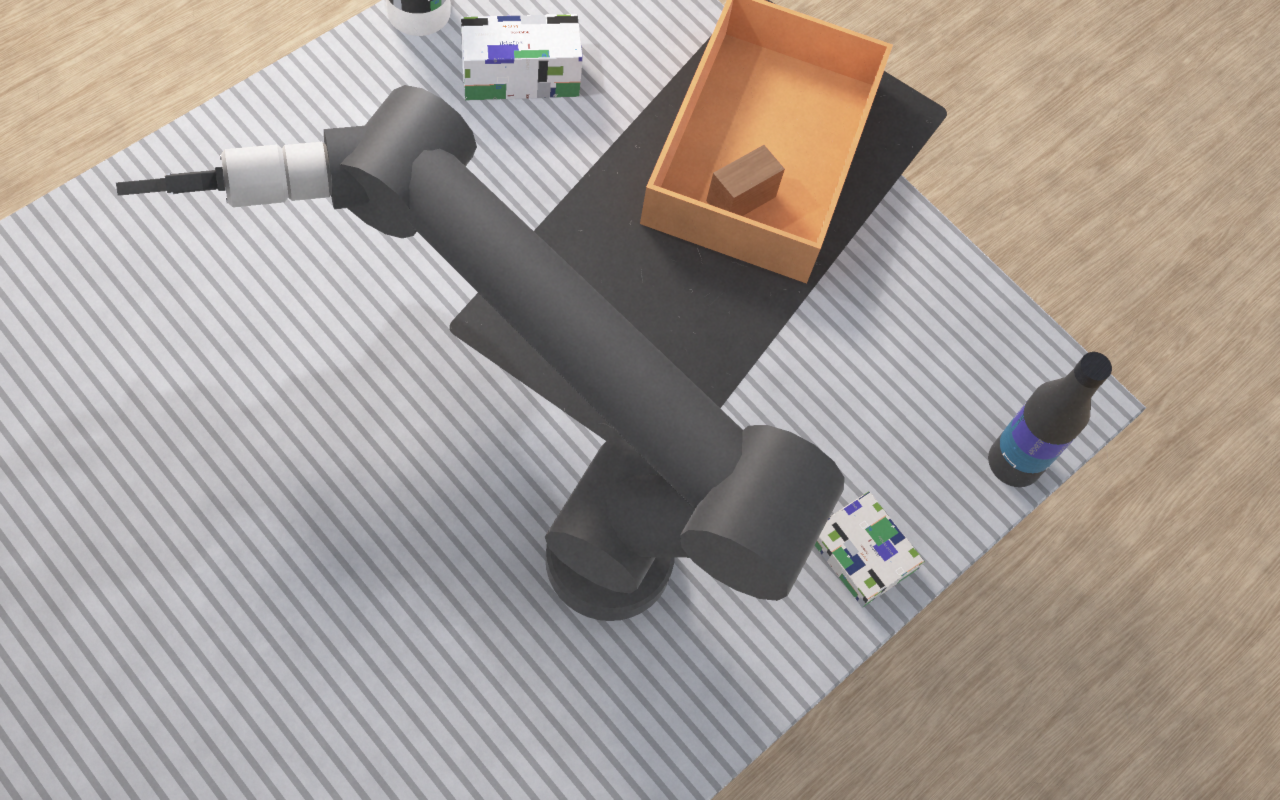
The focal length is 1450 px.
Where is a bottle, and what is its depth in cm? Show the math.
Pixel: (1048, 423)
Endpoints: (1030, 398), (1074, 437)
Apparent size = √((1074 - 1030)² + (437 - 398)²) = 59 px
Real size ≈ 5.8 cm
Depth = focal length · real size / apparent size = 1450 · 5.8 / 59 = 142.5 cm
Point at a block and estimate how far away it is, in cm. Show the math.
Pixel: (746, 182)
Endpoints: (709, 204), (780, 164)
Apparent size = √((780 - 709)² + (204 - 164)²) = 81 px
Real size ≈ 9.0 cm
Depth = focal length · real size / apparent size = 1450 · 9.0 / 81 = 161.1 cm
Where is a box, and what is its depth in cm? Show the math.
Pixel: (521, 56)
Endpoints: (462, 58), (581, 54)
Apparent size = √((581 - 462)² + (58 - 54)²) = 119 px
Real size ≈ 13.4 cm
Depth = focal length · real size / apparent size = 1450 · 13.4 / 119 = 163.3 cm
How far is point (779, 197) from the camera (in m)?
1.669
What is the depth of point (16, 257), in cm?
154.9
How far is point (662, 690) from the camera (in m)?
1.415
